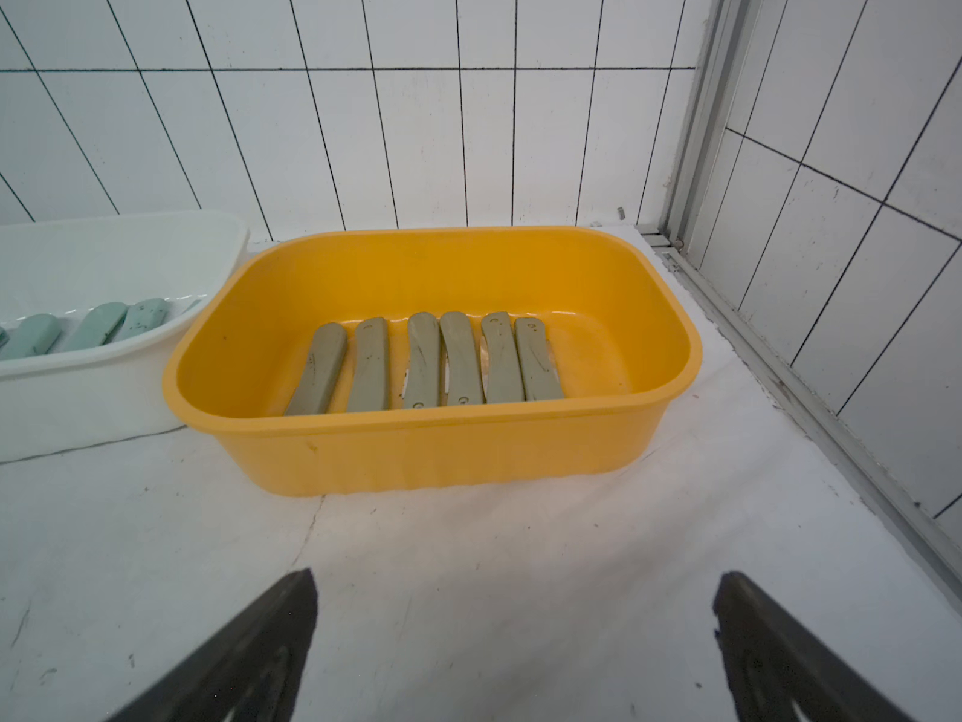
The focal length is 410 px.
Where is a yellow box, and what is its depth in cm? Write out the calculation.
Position in the image: (428, 446)
Endpoints: (164, 375), (699, 337)
Apparent size = sqrt((699 - 164)**2 + (375 - 337)**2) = 536 px
Actual size ~ 23.3 cm
Distance = focal length * actual size / apparent size = 410 * 23.3 / 536 = 17.8 cm
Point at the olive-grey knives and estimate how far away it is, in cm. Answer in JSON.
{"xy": [423, 361], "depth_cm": 25.6}
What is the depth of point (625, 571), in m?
0.181
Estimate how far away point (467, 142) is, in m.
0.419
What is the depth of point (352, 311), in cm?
29.0
